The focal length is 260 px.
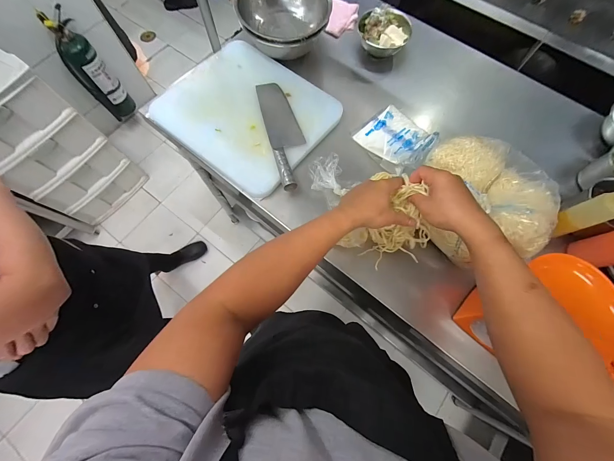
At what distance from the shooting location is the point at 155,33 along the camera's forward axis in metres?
2.14

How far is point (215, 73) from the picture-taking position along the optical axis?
2.317ft

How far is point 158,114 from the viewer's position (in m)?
0.64

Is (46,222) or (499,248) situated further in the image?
(46,222)

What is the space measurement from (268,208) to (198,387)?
42.9 centimetres

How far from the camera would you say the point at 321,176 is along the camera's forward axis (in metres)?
0.62

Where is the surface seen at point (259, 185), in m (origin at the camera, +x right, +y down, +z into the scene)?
(-0.110, -0.105, 0.606)

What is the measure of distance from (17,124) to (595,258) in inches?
70.96

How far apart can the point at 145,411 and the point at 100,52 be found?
1.88 metres

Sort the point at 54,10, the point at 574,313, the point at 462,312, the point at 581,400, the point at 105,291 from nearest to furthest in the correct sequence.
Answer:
the point at 581,400, the point at 574,313, the point at 462,312, the point at 105,291, the point at 54,10

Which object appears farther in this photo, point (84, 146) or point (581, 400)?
point (84, 146)

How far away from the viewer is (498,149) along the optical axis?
1.875 feet

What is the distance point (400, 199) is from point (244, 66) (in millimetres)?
588

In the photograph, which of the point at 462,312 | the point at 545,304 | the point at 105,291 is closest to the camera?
the point at 545,304

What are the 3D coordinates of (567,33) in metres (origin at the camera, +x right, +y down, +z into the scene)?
(1.212, -0.912, 1.209)

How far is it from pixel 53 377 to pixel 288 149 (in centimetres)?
67.0

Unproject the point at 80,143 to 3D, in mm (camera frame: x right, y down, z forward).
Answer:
(-1037, -396, 1190)

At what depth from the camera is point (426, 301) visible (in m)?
0.59

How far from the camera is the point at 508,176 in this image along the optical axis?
1.846ft

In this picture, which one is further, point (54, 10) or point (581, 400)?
point (54, 10)

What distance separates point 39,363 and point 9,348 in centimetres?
13.0

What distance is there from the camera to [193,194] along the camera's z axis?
5.221 feet

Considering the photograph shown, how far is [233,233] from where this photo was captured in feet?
5.04
